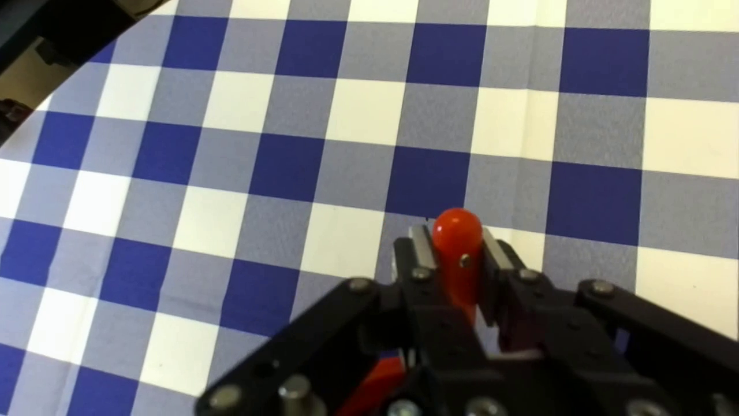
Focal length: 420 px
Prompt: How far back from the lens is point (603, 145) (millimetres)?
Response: 229 mm

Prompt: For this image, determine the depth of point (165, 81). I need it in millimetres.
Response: 293 mm

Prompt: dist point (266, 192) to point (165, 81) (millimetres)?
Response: 114 mm

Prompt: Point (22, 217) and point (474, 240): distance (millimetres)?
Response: 314 mm

